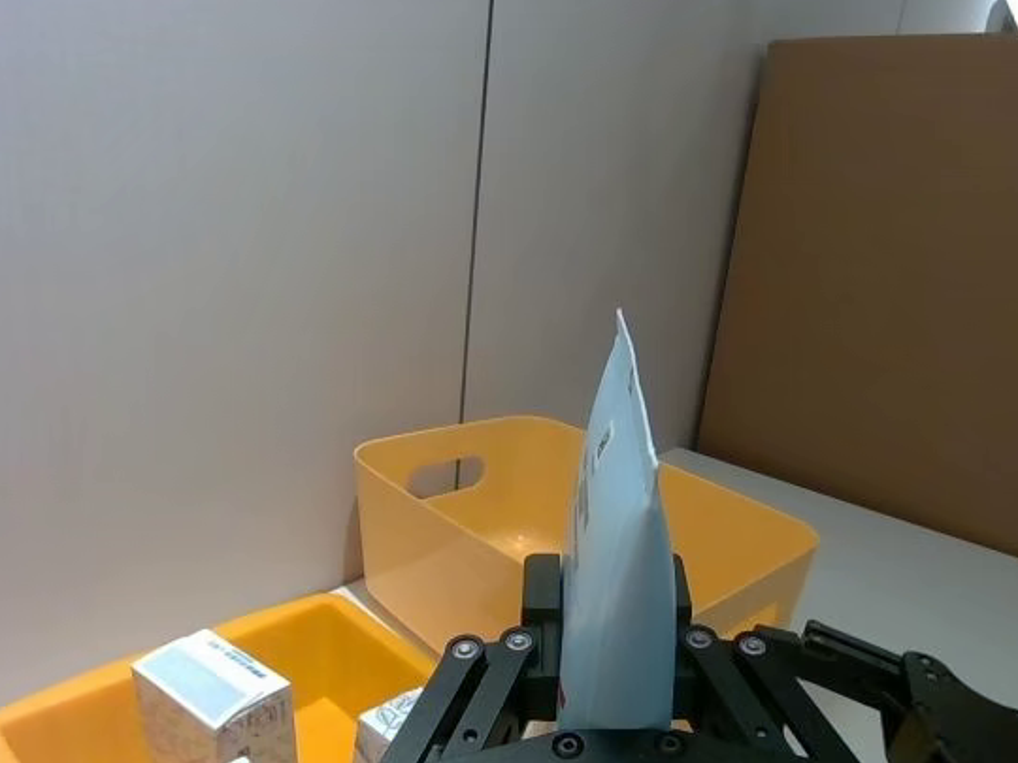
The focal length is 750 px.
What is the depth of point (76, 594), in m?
0.422
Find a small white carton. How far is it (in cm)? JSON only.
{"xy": [215, 707], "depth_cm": 29.7}
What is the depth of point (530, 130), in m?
0.608
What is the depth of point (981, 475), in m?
0.792
